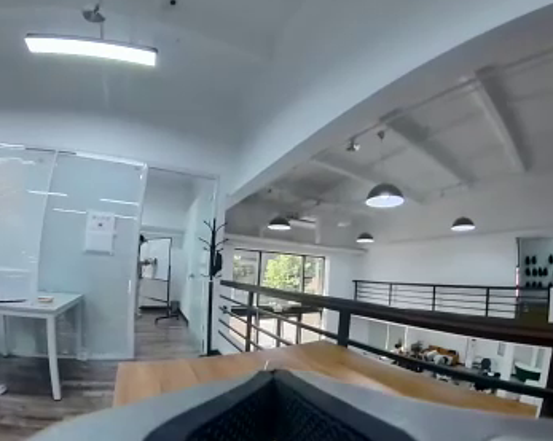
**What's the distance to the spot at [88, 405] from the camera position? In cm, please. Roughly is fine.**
124 cm

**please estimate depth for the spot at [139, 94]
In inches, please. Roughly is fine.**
113 in

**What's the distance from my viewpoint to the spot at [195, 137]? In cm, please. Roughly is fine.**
320 cm

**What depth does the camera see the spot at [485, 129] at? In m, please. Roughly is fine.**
3.34 m

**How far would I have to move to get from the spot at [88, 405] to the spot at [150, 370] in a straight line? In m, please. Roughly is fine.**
1.43 m

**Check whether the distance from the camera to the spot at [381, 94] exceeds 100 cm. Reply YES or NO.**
YES

